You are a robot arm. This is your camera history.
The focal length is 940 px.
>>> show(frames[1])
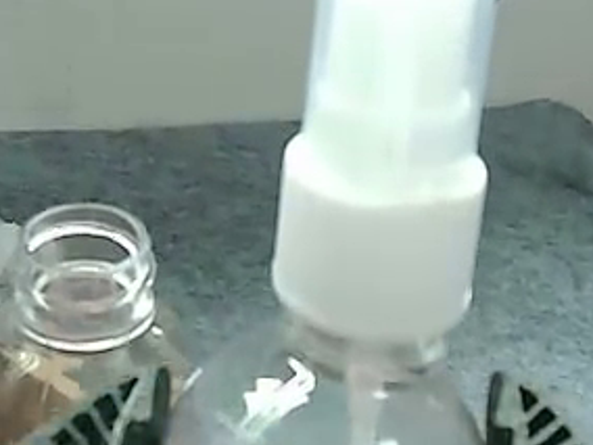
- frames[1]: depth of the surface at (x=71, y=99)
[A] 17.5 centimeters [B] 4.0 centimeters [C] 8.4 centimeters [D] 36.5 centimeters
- [D]
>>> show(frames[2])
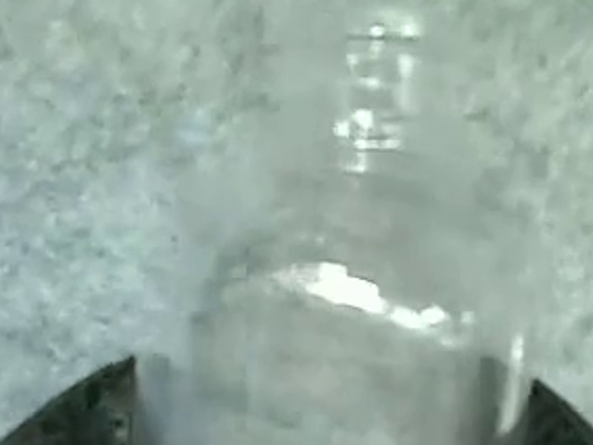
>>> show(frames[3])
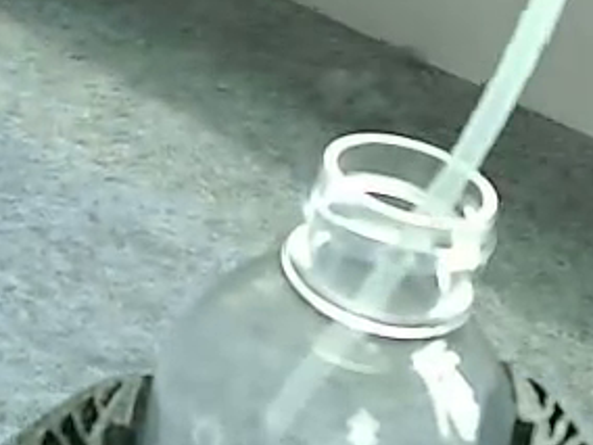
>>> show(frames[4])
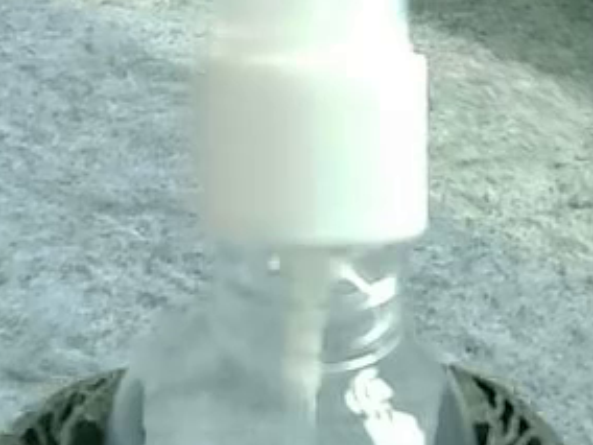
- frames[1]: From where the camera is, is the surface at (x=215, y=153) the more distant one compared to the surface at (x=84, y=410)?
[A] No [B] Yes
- [B]
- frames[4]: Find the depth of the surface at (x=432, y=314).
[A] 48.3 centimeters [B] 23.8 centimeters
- [B]
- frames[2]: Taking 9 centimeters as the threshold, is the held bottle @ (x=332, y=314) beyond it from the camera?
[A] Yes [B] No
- [A]
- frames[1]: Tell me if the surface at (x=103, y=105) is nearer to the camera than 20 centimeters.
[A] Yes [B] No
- [B]
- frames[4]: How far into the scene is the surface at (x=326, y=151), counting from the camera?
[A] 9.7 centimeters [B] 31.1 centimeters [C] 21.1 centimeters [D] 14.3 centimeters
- [A]
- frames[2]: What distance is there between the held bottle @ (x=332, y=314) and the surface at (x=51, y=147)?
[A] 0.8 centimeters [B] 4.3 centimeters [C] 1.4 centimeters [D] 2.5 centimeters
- [B]
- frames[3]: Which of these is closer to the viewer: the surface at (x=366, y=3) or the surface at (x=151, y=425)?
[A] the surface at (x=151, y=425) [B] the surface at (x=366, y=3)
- [A]
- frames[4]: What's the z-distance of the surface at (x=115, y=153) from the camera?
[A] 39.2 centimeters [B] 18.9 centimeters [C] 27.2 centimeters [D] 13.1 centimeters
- [C]
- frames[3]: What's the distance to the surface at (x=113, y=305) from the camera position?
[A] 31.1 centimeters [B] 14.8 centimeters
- [A]
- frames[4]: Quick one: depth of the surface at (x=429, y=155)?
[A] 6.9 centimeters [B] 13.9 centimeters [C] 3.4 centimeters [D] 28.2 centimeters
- [D]
